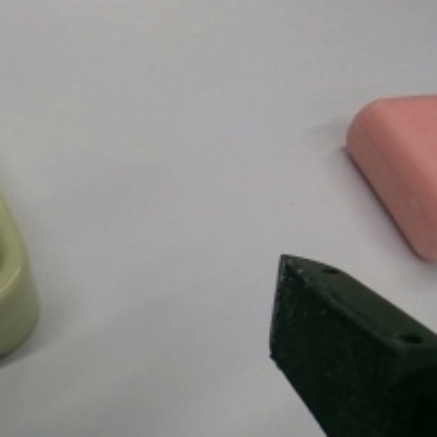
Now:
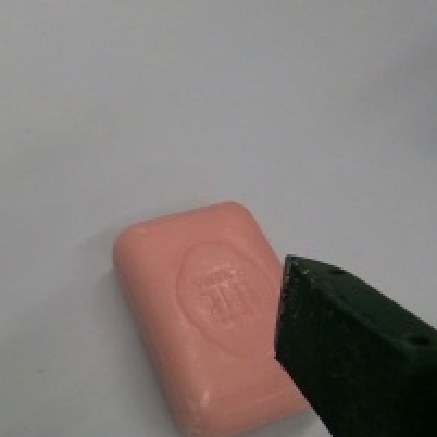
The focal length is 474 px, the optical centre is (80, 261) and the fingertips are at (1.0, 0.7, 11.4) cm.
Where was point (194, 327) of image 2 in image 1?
out of view
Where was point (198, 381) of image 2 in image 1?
out of view
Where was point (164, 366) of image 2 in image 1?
[416, 190]
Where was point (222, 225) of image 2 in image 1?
out of view
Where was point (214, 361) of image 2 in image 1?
out of view
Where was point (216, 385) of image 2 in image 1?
out of view
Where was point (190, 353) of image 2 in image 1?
out of view
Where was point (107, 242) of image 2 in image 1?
[339, 126]
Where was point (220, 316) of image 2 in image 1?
out of view
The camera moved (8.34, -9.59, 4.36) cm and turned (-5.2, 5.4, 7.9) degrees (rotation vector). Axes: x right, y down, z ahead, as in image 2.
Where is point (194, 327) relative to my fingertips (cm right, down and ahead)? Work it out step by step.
In image 1: out of view, so can't triangulate
Depth ≈ 14.9 cm
Right of the camera = (x - centre x) * depth / focal length = (194 - 80) * 14.9 / 474 = 3.6 cm
Down from the camera = (y - centre y) * depth / focal length = (327 - 261) * 14.9 / 474 = 2.1 cm
Offset = (right, down, depth) - fingertips = (3.6, 2.1, 14.9) - (1.0, 0.7, 11.4) = (2.6, 1.4, 3.5) cm
Between the fingers? no
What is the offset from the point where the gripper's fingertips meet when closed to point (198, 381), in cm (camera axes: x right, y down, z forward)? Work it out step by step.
In image 1: out of view, so can't triangulate
Depth ≈ 14.2 cm
Right of the camera = (x - centre x) * depth / focal length = (198 - 80) * 14.2 / 474 = 3.5 cm
Down from the camera = (y - centre y) * depth / focal length = (381 - 261) * 14.2 / 474 = 3.6 cm
Offset = (right, down, depth) - fingertips = (3.5, 3.6, 14.2) - (1.0, 0.7, 11.4) = (2.5, 2.9, 2.8) cm
Between the fingers? no
